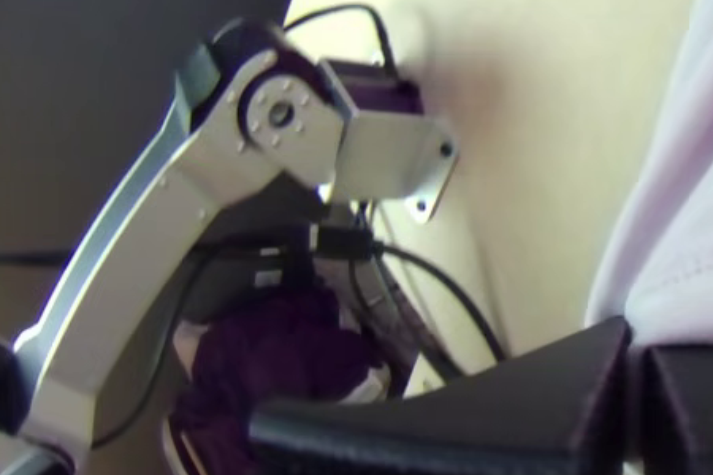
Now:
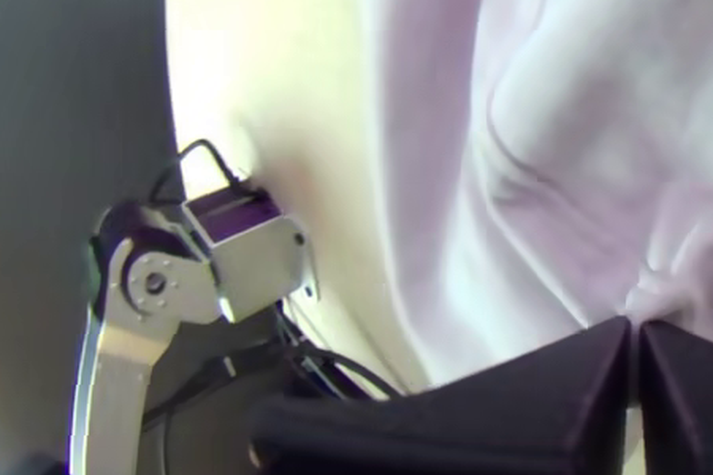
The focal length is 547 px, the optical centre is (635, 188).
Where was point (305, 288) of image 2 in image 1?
[415, 201]
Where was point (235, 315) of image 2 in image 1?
[330, 195]
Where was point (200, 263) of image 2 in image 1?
[340, 118]
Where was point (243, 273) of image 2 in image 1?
[362, 155]
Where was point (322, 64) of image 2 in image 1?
out of view
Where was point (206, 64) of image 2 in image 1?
out of view
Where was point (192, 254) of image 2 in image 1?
[332, 108]
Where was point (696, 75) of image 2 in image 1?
out of view
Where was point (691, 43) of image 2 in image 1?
out of view
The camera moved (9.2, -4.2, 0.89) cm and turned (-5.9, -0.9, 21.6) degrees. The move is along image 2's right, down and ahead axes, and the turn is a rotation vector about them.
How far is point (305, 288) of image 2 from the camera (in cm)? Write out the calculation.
In image 1: (415, 201)
Lens distortion: too large to triangulate
Depth: about 30.1 cm
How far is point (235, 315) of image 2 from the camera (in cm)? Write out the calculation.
In image 1: (330, 195)
Lens distortion: too large to triangulate
Depth: about 25.8 cm
